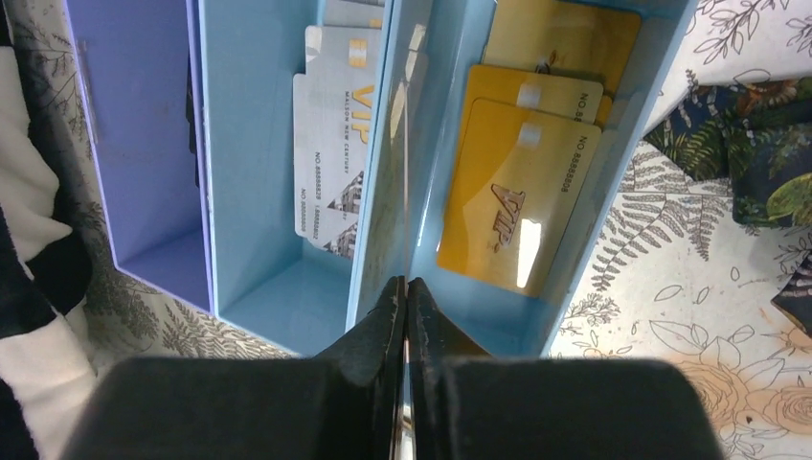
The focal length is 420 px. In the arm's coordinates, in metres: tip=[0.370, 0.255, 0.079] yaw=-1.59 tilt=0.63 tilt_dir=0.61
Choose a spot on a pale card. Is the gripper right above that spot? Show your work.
Pale card: at (334, 125)
Spot straight below the gripper: (460, 228)
Offset right in the picture ≈ -0.062 m
Offset up in the picture ≈ 0.048 m
Picture right, in the arm's axes = (cos(yaw), sin(yaw)) = (cos(-1.59), sin(-1.59)) = (-0.019, -1.000)
Picture up, in the arm's axes = (-sin(yaw), cos(yaw)) = (1.000, -0.019)
Move = offset right · picture right + offset up · picture up = -0.062 · (-0.019, -1.000) + 0.048 · (1.000, -0.019) = (0.049, 0.061) m
Goal = tip + move = (0.370, 0.255) + (0.049, 0.061) = (0.419, 0.316) m
Distance to move = √(0.049² + 0.061²) = 0.078 m
Lined up (within 0.02 m)? 0.078 ≥ 0.02, so no
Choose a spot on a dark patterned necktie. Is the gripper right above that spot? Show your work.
Dark patterned necktie: at (756, 144)
Spot straight below the gripper: (460, 228)
Offset right in the picture ≈ 0.102 m
Offset up in the picture ≈ 0.050 m
Picture right, in the arm's axes = (cos(yaw), sin(yaw)) = (cos(-1.59), sin(-1.59)) = (-0.019, -1.000)
Picture up, in the arm's axes = (-sin(yaw), cos(yaw)) = (1.000, -0.019)
Move = offset right · picture right + offset up · picture up = 0.102 · (-0.019, -1.000) + 0.050 · (1.000, -0.019) = (0.048, -0.103) m
Goal = tip + move = (0.370, 0.255) + (0.048, -0.103) = (0.418, 0.152) m
Distance to move = √(0.048² + (-0.103)²) = 0.114 m
Lined up (within 0.02 m)? 0.114 ≥ 0.02, so no
